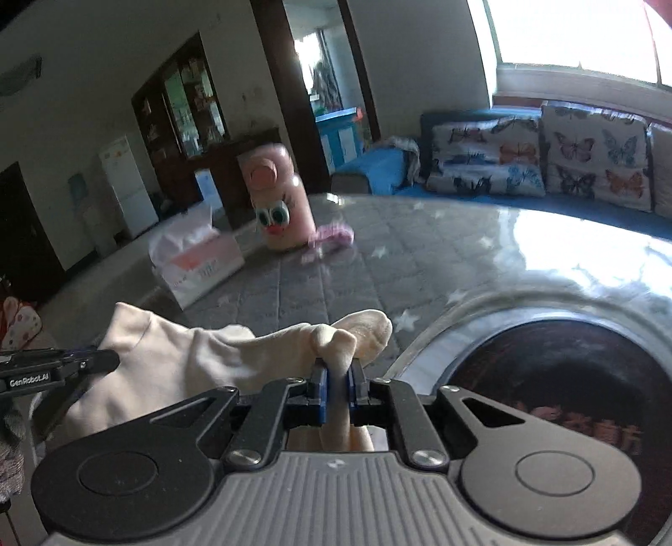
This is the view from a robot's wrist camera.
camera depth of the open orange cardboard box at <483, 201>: not in view
measured distance the pink cartoon bottle at <279, 201> to pixel <159, 107>: 459 centimeters
lens-to-pixel <101, 302> distance: 253 centimeters
sofa (x, y): <546, 159>
